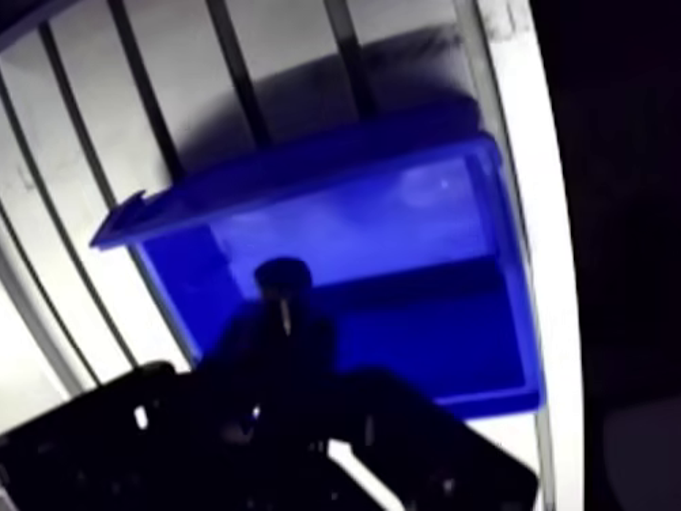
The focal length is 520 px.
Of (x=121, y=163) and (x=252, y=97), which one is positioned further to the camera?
(x=121, y=163)

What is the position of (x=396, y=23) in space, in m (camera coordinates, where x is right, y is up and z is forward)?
(0.021, 0.092, 0.190)

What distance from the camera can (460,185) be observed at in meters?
0.217

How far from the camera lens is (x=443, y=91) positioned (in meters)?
0.200

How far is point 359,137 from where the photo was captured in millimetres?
180

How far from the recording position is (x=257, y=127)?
0.230m

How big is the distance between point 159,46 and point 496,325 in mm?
194

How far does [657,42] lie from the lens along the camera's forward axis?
0.728 m

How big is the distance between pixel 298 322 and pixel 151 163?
0.443ft

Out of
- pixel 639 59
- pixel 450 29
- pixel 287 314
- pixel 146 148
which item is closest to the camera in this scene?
pixel 287 314

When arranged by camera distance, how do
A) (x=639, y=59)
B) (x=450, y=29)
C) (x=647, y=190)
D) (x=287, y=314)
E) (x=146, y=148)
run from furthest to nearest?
(x=647, y=190)
(x=639, y=59)
(x=146, y=148)
(x=450, y=29)
(x=287, y=314)

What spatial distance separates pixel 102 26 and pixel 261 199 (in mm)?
144

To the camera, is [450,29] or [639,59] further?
[639,59]

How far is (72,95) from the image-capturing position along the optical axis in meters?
0.244

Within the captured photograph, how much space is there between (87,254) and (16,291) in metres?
0.091

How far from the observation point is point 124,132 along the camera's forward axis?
0.241m

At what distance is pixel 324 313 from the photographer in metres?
0.252

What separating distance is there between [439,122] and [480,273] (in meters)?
0.090

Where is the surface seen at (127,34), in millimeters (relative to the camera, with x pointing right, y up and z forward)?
(-104, 106, 220)

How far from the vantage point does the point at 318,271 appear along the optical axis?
9.93 inches

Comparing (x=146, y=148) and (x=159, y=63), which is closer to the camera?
(x=159, y=63)

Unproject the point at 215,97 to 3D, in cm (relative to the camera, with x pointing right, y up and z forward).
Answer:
(-5.7, 7.1, 22.3)

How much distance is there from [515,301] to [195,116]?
163mm
